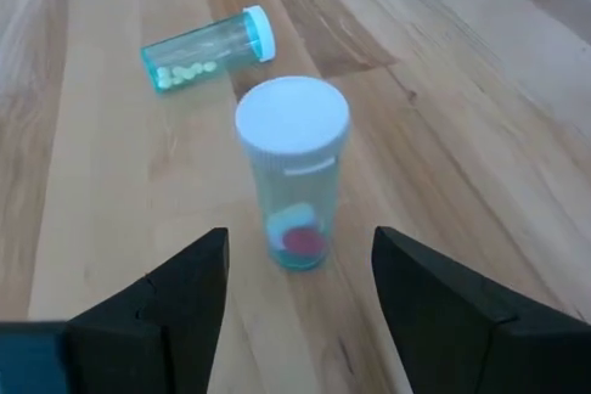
Tell me how far into the scene the white cap at pixel column 293, row 108 sits, measured from the camera. (Unit: inches)
Answer:
3.8 inches.
For my lab report, what is the width of the white cap at pixel column 293, row 108? (Unit: inches)
Answer:
1.0 inches.
